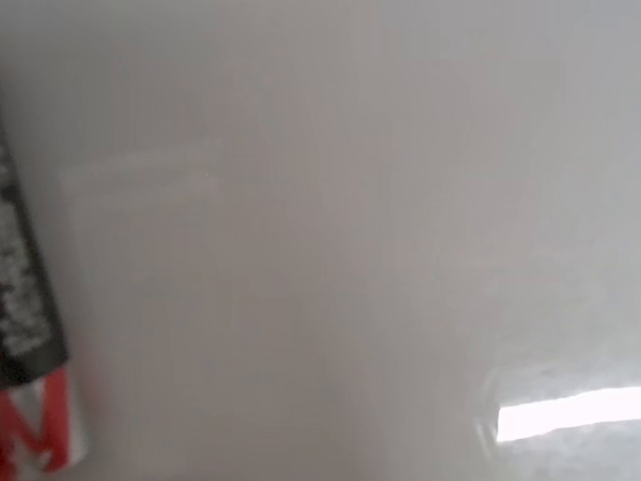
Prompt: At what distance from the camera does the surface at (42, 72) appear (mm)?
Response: ~63 millimeters

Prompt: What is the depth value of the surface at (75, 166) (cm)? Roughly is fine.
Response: ~7 centimeters

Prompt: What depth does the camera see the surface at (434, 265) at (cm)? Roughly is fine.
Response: ~7 centimeters

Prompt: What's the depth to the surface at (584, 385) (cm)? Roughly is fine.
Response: ~7 centimeters

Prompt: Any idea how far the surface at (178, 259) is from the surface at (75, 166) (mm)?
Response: ~13 millimeters

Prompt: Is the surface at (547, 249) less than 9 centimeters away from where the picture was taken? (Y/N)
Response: Y

